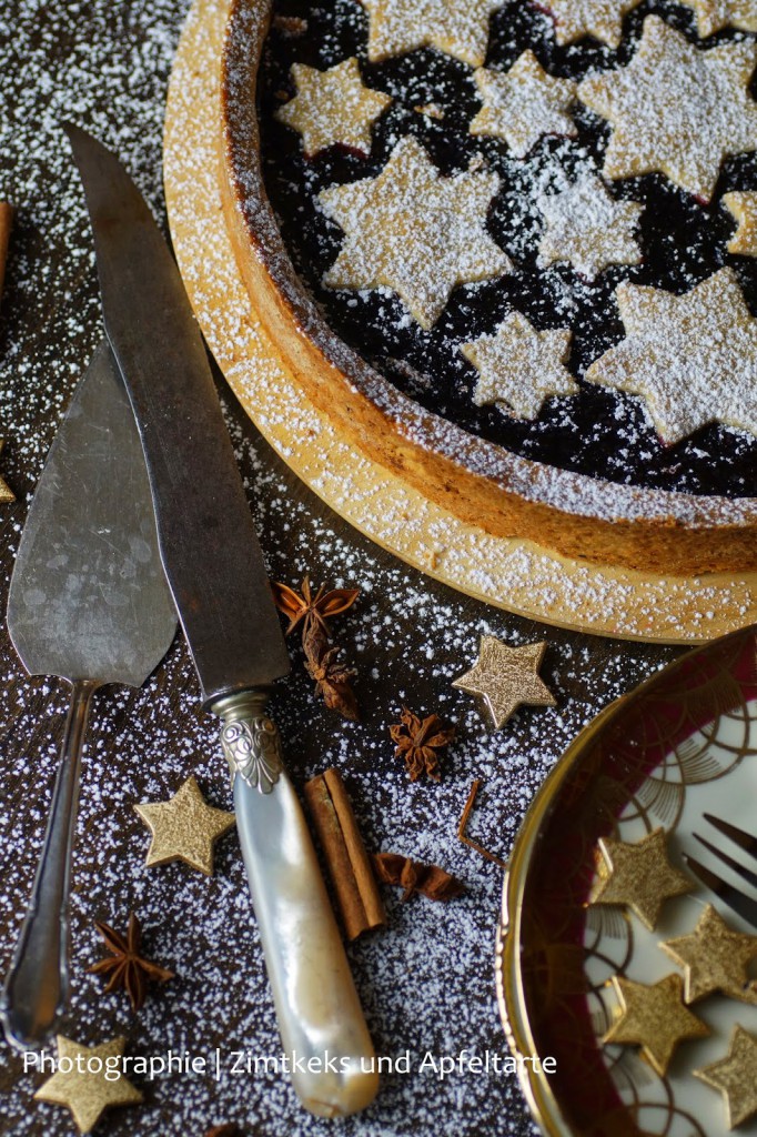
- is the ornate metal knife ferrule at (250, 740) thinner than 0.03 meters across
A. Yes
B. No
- A.
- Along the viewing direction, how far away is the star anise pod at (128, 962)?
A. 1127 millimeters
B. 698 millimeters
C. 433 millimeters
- C.
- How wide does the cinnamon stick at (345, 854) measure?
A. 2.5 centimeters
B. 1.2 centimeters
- B.
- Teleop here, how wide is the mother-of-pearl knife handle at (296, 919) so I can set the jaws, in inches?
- 0.8 inches
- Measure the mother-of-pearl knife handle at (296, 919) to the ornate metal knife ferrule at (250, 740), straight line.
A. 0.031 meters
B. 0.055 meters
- B.
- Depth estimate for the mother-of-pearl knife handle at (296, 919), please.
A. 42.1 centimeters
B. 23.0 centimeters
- A.
